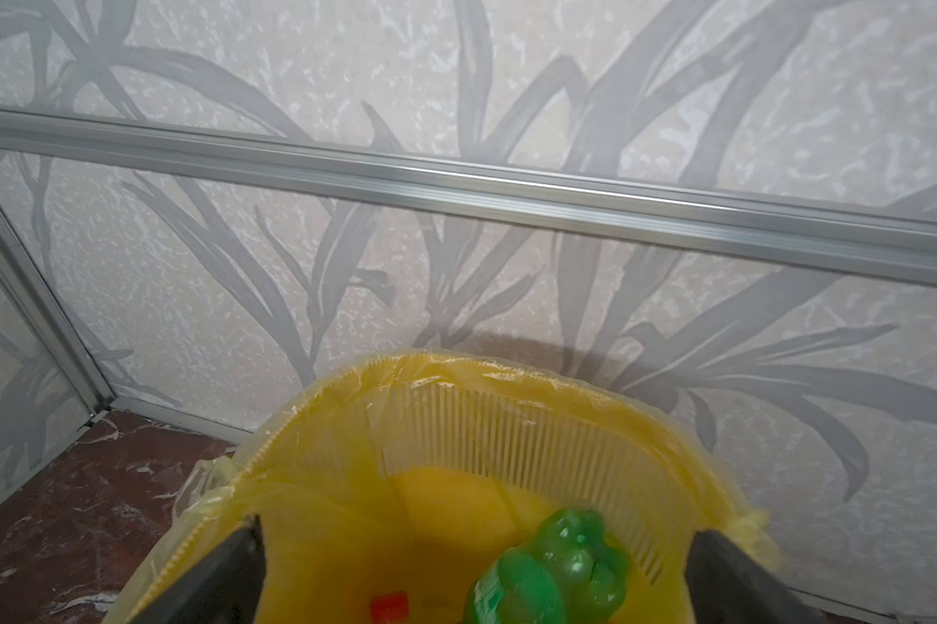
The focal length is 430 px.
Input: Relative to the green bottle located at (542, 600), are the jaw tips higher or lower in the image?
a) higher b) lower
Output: a
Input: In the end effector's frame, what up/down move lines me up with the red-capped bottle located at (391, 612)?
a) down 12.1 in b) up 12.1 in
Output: a
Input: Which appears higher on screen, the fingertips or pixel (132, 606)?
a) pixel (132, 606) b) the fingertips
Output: b
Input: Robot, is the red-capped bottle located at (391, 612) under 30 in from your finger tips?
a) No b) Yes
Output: b
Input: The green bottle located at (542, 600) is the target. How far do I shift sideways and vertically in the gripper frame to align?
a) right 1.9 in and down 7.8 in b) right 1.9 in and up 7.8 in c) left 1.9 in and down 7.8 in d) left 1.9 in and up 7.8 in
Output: a
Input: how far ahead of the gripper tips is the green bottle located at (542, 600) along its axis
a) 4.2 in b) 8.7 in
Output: a
